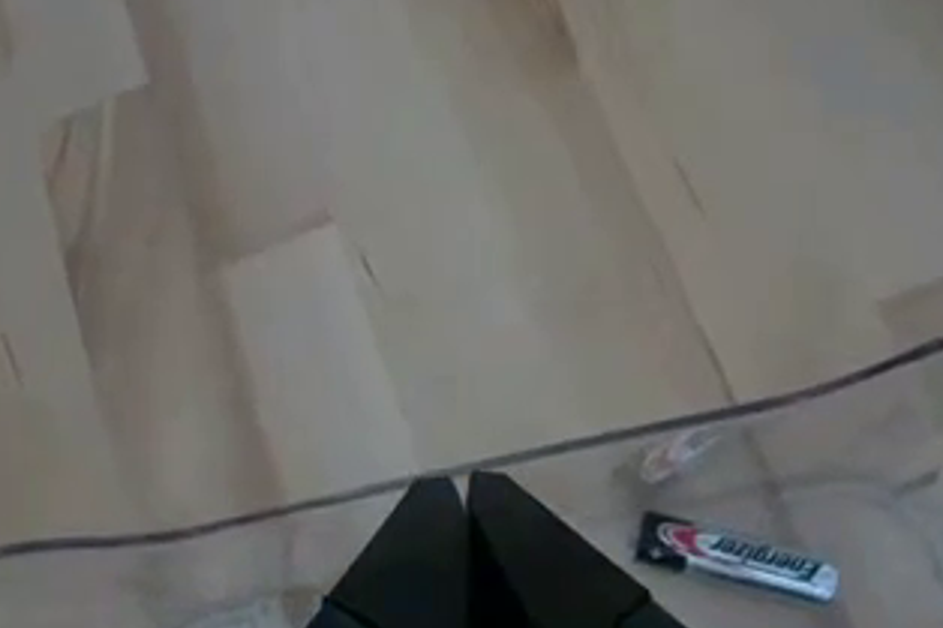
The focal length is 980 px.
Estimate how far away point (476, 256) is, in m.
0.302
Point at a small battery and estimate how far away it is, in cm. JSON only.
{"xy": [680, 545], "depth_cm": 25.4}
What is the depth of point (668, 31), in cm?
31.1
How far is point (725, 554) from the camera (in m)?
0.254
